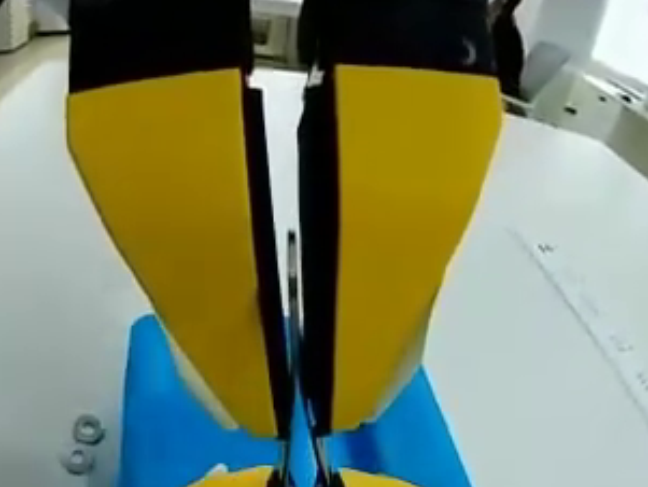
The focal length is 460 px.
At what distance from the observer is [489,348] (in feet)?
0.928

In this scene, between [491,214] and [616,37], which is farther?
[616,37]

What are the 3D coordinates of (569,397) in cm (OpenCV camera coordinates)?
(16.3, 9.9, 25.7)

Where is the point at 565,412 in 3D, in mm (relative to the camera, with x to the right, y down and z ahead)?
(154, 105, 246)

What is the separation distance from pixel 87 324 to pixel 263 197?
0.222 meters

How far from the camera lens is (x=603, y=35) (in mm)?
3735

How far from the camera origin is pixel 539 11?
343.6 centimetres

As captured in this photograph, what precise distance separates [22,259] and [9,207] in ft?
0.237

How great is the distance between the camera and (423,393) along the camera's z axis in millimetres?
177

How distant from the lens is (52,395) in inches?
7.34

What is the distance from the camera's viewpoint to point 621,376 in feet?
0.930

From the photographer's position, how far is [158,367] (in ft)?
0.563

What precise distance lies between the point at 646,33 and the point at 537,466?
18.380 feet

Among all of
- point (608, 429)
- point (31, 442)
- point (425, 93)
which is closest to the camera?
point (425, 93)

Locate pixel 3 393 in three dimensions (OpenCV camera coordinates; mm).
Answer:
(-160, 73, 177)

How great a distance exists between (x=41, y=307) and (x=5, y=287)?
34mm

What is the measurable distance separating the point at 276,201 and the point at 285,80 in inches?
15.19

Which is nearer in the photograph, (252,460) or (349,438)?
(252,460)

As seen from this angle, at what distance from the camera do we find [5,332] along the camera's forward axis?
0.677 feet

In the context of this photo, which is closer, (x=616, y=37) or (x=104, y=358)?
(x=104, y=358)

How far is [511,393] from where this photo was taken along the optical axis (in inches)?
9.97

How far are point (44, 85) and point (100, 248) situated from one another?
1.339 feet

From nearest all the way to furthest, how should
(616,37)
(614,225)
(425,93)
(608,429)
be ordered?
(425,93), (608,429), (614,225), (616,37)
